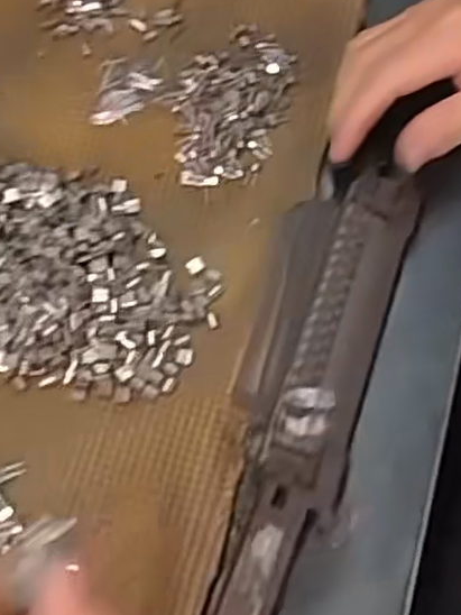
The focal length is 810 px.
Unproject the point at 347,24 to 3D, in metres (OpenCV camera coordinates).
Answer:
(0.062, -0.150, 0.413)

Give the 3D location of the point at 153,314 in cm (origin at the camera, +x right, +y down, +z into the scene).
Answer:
(-3.5, 0.3, 37.7)

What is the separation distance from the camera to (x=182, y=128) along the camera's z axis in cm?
40.3

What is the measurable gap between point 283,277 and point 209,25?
146 millimetres

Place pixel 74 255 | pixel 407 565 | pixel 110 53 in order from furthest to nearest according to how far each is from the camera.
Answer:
pixel 110 53 > pixel 74 255 > pixel 407 565

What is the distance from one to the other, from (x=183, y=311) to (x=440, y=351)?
118 millimetres

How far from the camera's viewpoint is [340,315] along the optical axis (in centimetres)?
36.0

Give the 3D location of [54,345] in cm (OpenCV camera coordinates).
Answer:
(-7.9, 1.6, 37.4)

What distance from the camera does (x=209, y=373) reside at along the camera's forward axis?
36.7cm

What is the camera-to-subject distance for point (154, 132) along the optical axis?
0.406 m

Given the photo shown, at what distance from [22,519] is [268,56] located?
0.812 feet

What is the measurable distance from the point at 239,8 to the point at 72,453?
240mm

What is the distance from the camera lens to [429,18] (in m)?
0.349

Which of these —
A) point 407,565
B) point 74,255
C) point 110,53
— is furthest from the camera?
point 110,53

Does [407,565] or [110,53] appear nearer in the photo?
[407,565]

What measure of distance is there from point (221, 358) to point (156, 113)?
0.436 ft

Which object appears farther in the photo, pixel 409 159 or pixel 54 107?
pixel 54 107

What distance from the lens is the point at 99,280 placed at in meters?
0.382

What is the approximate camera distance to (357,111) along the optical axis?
14.17 inches

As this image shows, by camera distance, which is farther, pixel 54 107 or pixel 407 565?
pixel 54 107

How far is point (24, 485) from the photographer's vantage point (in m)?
0.364

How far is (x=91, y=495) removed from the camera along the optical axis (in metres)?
0.359

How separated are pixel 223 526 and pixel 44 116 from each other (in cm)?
22.3
